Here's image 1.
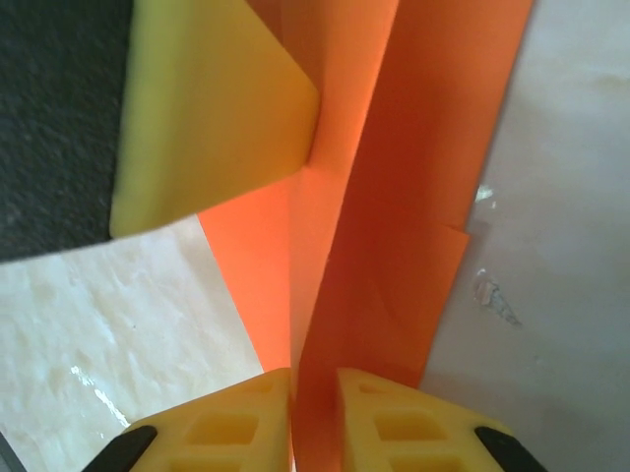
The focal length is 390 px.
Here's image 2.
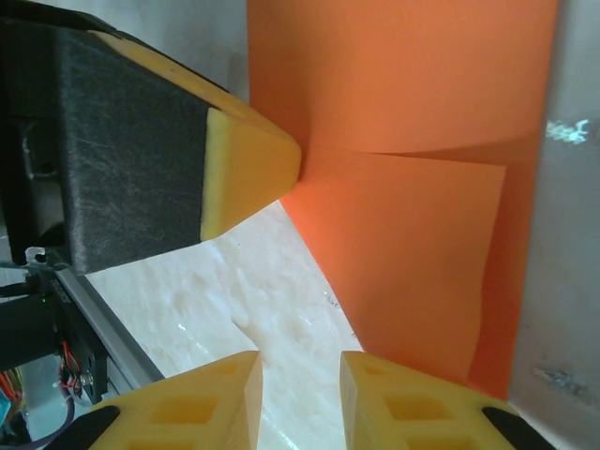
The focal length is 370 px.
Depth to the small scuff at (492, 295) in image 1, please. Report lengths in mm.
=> 80
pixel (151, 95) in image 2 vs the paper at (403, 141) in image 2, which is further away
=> paper at (403, 141) in image 2
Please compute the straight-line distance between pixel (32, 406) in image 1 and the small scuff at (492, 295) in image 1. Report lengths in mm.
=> 217
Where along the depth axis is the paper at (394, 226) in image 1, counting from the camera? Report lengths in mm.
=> 86
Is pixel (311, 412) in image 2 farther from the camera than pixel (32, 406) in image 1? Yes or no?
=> No
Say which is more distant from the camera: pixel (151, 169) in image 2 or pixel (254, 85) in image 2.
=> pixel (254, 85) in image 2
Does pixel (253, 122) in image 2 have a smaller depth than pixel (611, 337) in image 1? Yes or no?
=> No
